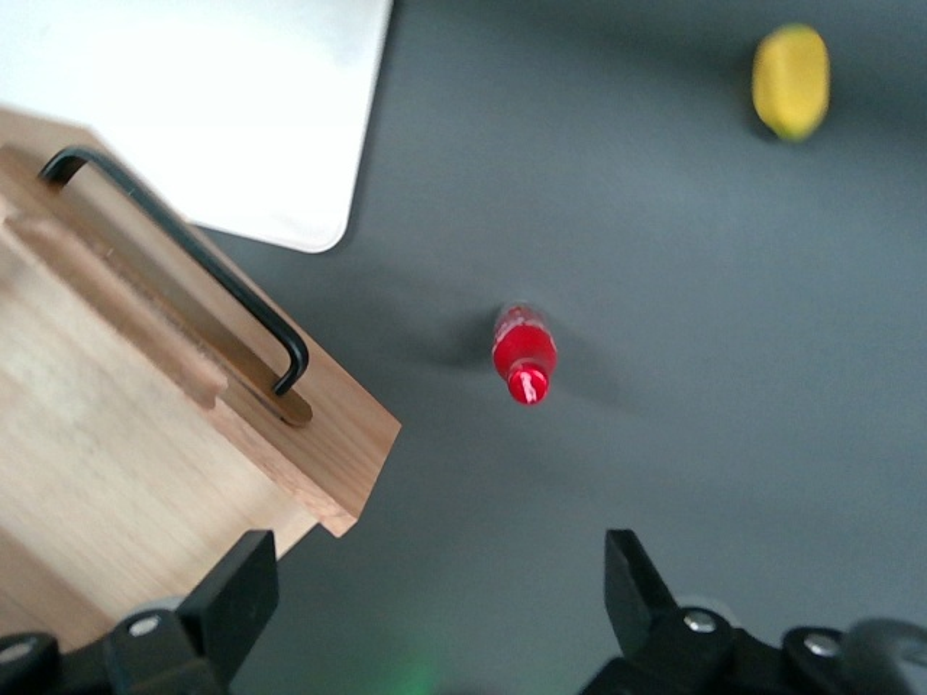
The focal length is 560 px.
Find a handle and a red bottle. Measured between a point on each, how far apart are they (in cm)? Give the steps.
Handle: at (68, 159), depth ≈ 28.2 cm
Red bottle: at (523, 346), depth ≈ 42.4 cm
Gap in the image plane ≈ 26.3 cm
Depth gap = 42.4 − 28.2 = 14.2 cm
Straight-line distance = √(gap in the image plane² + depth gap²) = √(26.3² + 14.2²) = 29.9 cm
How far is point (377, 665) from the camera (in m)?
0.67
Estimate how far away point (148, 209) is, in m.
0.28
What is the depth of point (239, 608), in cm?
11.9
